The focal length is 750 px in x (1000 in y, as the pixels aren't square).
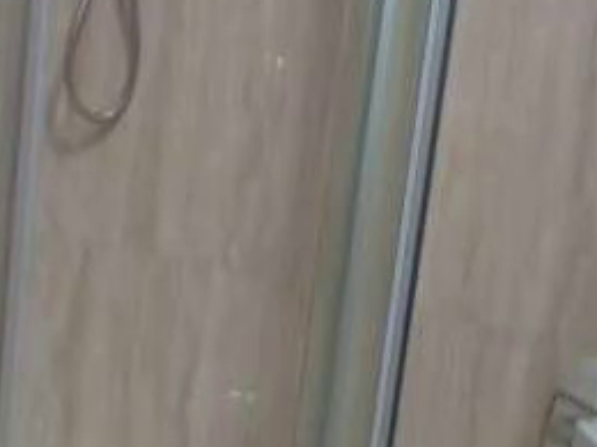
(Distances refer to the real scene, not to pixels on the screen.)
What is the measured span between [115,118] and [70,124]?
0.076m

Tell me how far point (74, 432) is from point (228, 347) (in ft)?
0.930

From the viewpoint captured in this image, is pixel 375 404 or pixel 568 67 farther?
pixel 568 67

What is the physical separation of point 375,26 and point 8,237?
34.51 inches

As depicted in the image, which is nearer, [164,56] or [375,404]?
[375,404]

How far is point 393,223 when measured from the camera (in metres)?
0.921

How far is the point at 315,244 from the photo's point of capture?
4.270 ft

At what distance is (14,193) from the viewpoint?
529mm

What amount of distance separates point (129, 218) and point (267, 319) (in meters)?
0.266

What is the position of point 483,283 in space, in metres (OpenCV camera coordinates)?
(0.330, 0.082, 1.355)

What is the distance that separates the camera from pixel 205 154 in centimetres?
127.5

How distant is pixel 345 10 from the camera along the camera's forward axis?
1318mm

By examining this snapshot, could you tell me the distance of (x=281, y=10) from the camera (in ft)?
4.264

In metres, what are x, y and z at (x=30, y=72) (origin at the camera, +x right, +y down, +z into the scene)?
(-0.191, -0.081, 0.539)

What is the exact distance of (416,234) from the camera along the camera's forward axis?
3.023ft

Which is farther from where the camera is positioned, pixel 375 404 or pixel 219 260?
pixel 219 260

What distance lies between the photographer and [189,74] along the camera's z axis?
1.273 m

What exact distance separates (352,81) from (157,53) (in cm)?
33.1

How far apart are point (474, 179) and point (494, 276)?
13.4cm

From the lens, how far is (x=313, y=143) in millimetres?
1303

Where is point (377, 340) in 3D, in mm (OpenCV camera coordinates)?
(98, 108, 918)
